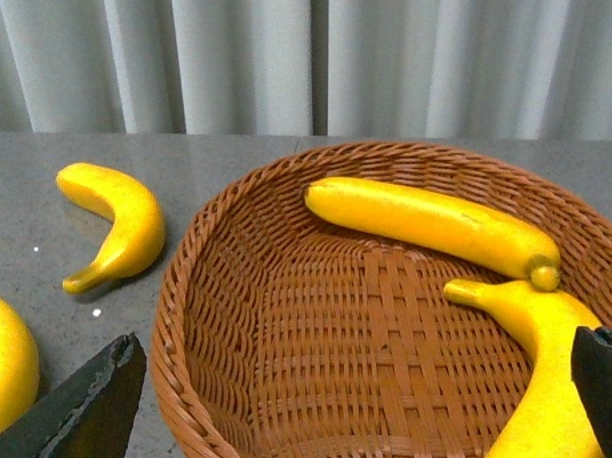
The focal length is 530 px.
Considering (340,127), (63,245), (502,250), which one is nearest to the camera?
(502,250)

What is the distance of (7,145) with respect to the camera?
61.1 cm

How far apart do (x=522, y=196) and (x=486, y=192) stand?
28 mm

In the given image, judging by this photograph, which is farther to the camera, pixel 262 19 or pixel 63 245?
pixel 262 19

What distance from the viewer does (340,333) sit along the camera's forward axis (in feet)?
1.049

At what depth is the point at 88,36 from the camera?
62.3 cm

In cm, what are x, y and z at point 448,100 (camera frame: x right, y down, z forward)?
(16.7, -15.1, 62.1)

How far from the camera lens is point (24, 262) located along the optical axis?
1.326ft

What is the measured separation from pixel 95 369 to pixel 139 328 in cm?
26.7

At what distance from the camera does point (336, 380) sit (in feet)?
0.944

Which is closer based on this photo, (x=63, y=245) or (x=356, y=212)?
(x=356, y=212)

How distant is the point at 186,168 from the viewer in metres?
0.554

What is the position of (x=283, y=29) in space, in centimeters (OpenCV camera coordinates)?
(-2.5, -22.2, 58.9)

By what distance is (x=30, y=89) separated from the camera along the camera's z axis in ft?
2.050

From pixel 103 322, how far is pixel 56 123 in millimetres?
404

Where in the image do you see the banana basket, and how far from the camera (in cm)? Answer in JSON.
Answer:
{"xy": [274, 353], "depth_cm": 30.4}

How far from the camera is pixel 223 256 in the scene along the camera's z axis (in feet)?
1.083

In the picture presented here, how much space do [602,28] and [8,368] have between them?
0.648 meters
